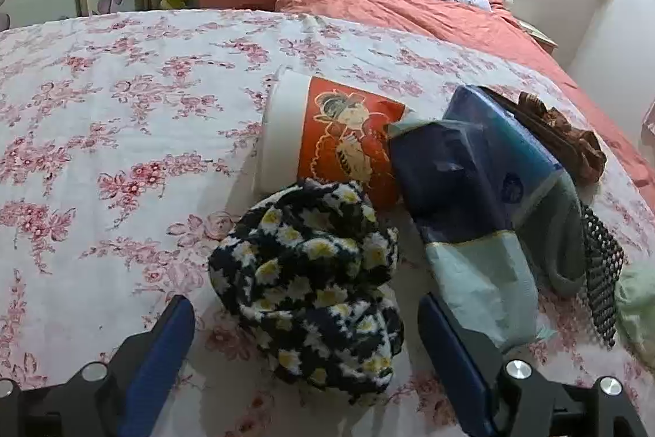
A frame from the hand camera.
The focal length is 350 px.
So how far away from us is the black daisy-print cloth in this picture? Round it. Write numbers in words.
Ten centimetres.
How wide does the black daisy-print cloth measure? Round it. Write numbers in words.
Five centimetres.
Depth estimate for the orange-and-white cup, please. Round it. Write numbers in words.
Fifteen centimetres.
